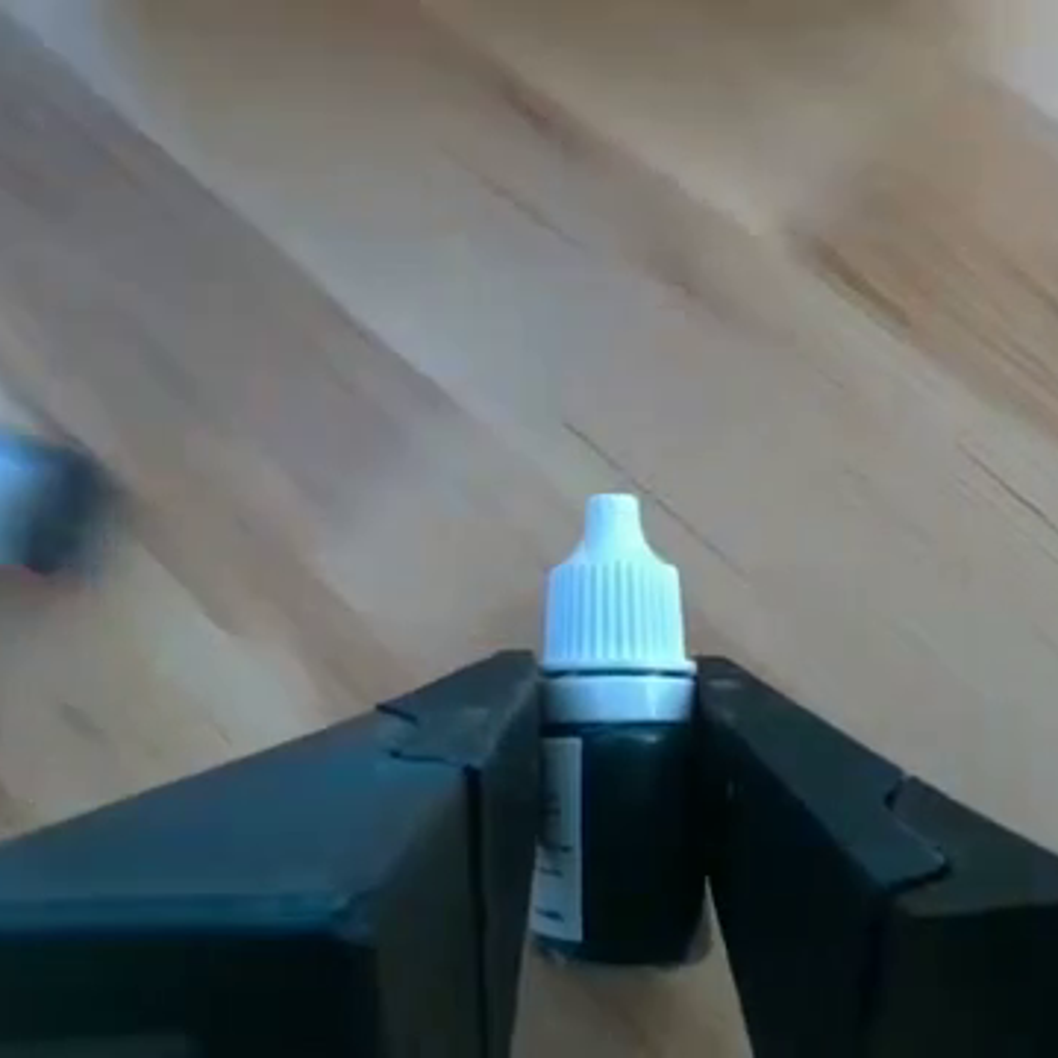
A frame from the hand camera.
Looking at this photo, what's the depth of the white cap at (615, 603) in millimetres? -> 99 mm
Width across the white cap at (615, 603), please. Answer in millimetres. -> 14 mm
